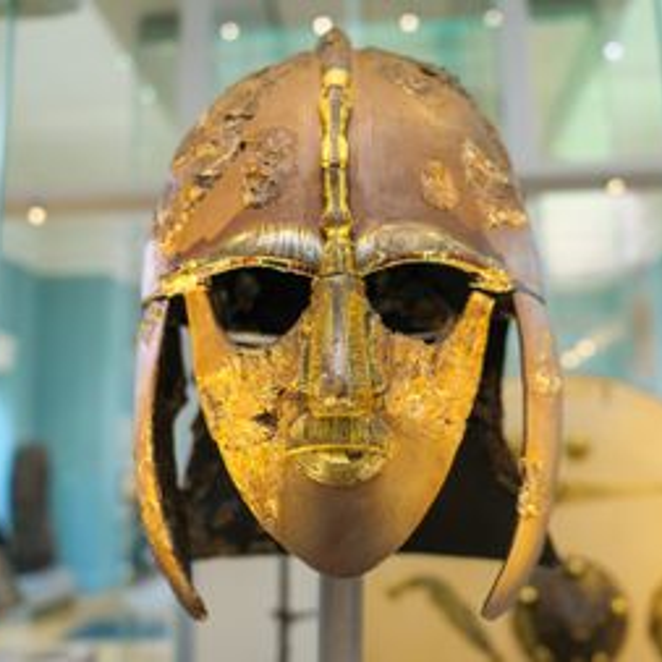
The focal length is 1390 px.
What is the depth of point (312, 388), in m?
0.707
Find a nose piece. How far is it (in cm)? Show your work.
Pixel: (341, 388)
Opposite edges: (338, 276), (341, 485)
Size in the image = sqrt((341 - 338)^2 + (485 - 276)^2) = 209 px
True size ≈ 10.7 cm
Depth = focal length * true size / size in the image = 1390 * 10.7 / 209 = 71.2 cm
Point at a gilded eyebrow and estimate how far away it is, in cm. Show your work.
Pixel: (249, 255)
Opposite edges: (160, 278), (320, 239)
Size in the image = sqrt((320 - 160)^2 + (278 - 239)^2) = 165 px
True size ≈ 8.7 cm
Depth = focal length * true size / size in the image = 1390 * 8.7 / 165 = 73.3 cm
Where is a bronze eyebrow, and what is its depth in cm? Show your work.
Pixel: (430, 252)
Opposite edges: (359, 239), (508, 276)
Size in the image = sqrt((508 - 359)^2 + (276 - 239)^2) = 154 px
True size ≈ 8.1 cm
Depth = focal length * true size / size in the image = 1390 * 8.1 / 154 = 73.1 cm
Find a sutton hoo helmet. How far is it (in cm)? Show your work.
Pixel: (346, 331)
Opposite edges: (331, 32), (357, 571)
Size in the image = sqrt((357 - 331)^2 + (571 - 32)^2) = 540 px
True size ≈ 29.6 cm
Depth = focal length * true size / size in the image = 1390 * 29.6 / 540 = 76.2 cm
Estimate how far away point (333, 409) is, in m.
0.701
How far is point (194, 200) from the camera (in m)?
0.786
